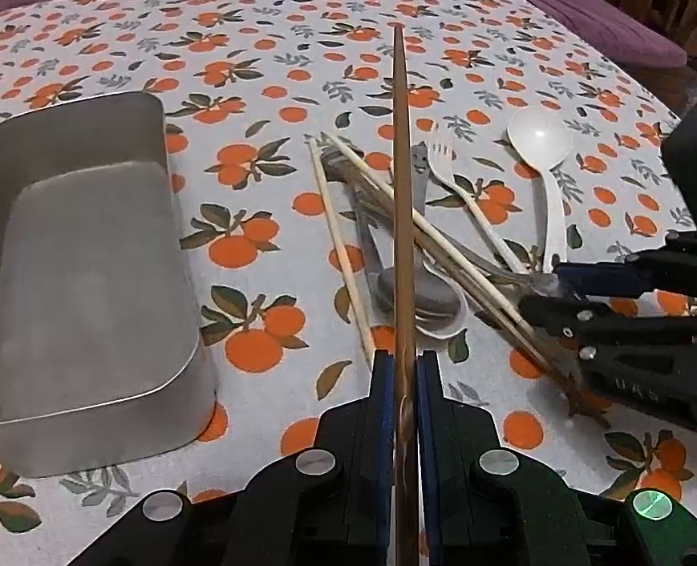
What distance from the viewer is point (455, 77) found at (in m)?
0.44

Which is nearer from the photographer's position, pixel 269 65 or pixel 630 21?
pixel 269 65

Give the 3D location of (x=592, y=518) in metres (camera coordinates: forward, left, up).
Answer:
(0.072, -0.041, -0.043)

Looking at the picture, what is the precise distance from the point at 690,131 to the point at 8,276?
32.5cm

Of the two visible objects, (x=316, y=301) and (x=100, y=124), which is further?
(x=100, y=124)

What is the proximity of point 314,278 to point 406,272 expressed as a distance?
0.391ft

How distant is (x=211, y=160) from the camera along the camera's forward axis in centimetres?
31.9

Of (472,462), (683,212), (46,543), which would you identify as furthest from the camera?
(683,212)

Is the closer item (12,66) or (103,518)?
(103,518)

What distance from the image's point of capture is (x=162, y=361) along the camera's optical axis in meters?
0.22

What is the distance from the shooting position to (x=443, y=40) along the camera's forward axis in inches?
19.59

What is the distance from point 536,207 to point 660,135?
0.25 meters

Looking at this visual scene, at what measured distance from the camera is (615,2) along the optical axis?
1.21m

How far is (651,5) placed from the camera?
1085mm

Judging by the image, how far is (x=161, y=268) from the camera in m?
0.26

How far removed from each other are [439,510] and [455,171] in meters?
0.30

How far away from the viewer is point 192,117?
350 millimetres

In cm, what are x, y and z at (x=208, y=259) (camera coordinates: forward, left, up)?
(26.6, 7.8, 1.2)

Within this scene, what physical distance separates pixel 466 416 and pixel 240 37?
0.47 m

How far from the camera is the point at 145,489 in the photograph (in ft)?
0.60

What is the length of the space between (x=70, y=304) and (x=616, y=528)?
0.26m

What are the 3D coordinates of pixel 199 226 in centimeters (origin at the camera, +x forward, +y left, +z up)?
(28.1, 8.9, 3.2)

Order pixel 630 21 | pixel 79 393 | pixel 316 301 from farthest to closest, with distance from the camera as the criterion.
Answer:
pixel 630 21, pixel 316 301, pixel 79 393
